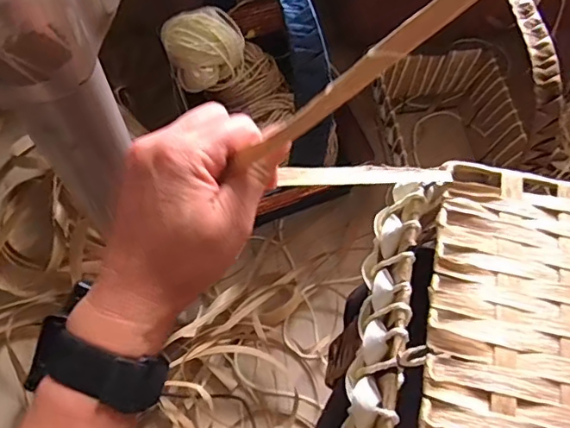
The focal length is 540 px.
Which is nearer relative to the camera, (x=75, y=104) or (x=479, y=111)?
(x=75, y=104)

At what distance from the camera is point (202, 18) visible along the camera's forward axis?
38.21 inches

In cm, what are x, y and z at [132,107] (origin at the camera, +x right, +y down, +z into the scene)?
(-30.8, -21.5, 108.0)

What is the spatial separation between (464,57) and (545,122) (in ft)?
1.31

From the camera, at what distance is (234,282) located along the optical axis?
97.9cm

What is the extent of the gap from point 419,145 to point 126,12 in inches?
27.77

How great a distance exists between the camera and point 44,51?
11.76 inches

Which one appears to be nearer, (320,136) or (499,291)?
(499,291)

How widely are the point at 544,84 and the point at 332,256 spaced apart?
43.5 centimetres

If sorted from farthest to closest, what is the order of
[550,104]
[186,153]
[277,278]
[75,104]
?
[277,278], [550,104], [75,104], [186,153]

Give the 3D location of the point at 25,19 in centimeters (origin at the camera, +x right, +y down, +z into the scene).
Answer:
(-13.4, -10.1, 27.7)

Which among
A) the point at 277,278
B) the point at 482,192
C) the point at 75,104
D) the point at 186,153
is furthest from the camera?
the point at 277,278

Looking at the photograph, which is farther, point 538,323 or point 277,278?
point 277,278

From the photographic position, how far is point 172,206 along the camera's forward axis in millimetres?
255

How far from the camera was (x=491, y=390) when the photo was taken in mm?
290

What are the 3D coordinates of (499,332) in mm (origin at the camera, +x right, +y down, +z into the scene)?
(121, 67, 302)

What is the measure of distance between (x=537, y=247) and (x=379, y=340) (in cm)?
12.0

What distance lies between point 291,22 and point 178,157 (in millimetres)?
426

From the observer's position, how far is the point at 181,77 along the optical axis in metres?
1.01

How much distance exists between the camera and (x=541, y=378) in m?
0.29

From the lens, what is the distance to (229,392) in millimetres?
881

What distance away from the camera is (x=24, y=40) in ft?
0.94

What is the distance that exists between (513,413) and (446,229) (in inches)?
4.25
